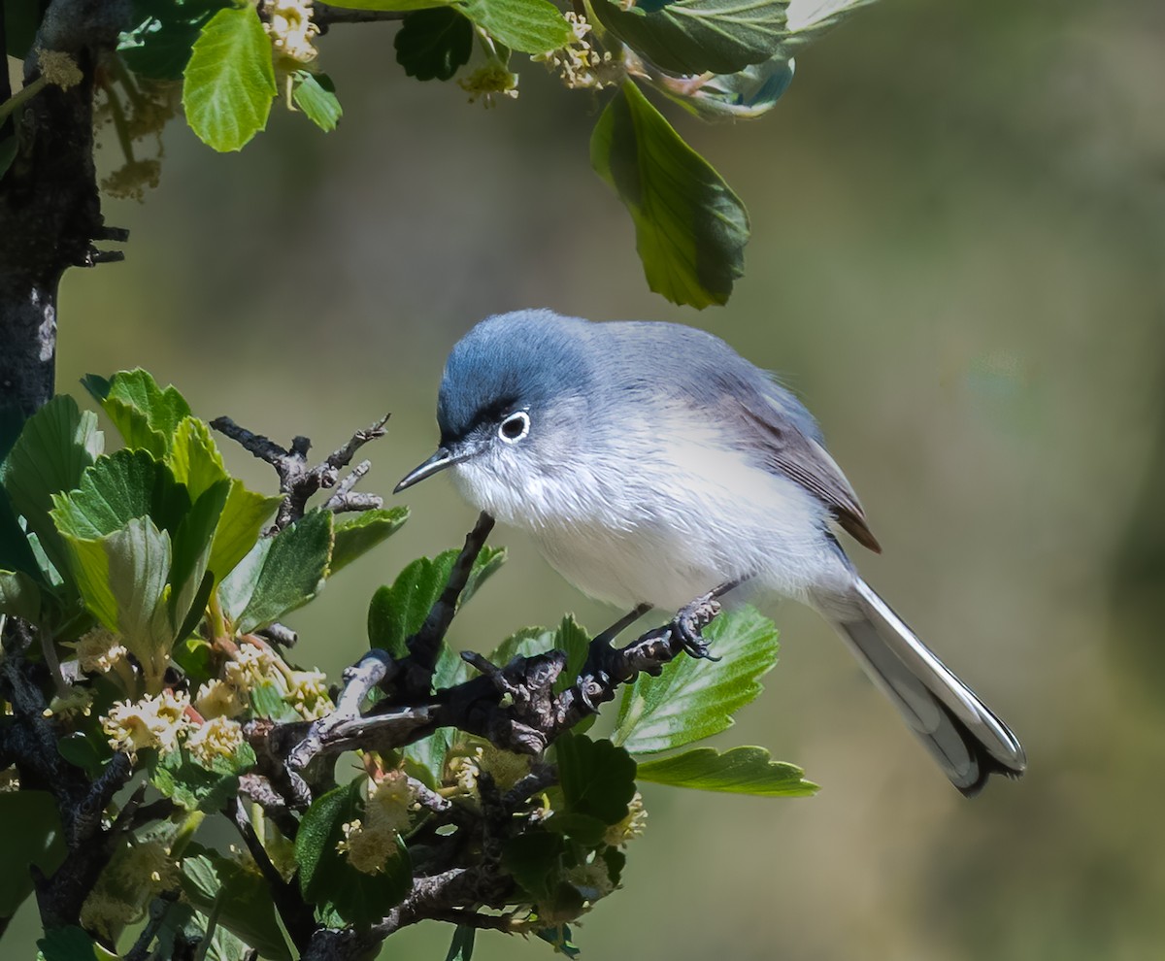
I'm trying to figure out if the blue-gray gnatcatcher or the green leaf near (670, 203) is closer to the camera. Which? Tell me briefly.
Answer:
The green leaf is in front.
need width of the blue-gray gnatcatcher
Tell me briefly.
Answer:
Roughly 39 mm.
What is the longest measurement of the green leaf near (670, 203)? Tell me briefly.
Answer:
Estimated 39 mm.
